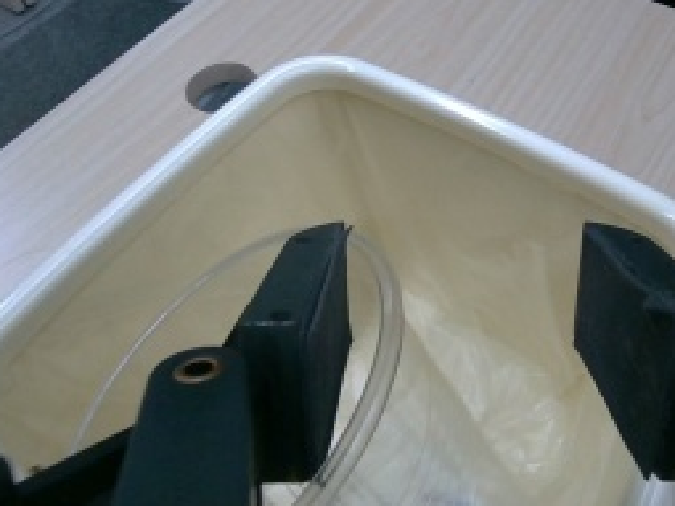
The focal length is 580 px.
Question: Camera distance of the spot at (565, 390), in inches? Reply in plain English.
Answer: Measured from the camera, the spot at (565, 390) is 10 inches away.

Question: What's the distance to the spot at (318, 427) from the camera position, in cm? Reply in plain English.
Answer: The camera sees the spot at (318, 427) at a depth of 8 centimetres.

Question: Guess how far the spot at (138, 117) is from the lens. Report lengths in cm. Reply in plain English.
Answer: Measured from the camera, the spot at (138, 117) is 40 centimetres away.

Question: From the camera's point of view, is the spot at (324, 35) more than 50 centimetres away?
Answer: nope

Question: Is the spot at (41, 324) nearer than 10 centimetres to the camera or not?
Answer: nope

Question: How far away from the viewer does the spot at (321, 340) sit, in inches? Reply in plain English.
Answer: Relative to the camera, the spot at (321, 340) sits at a depth of 3 inches.

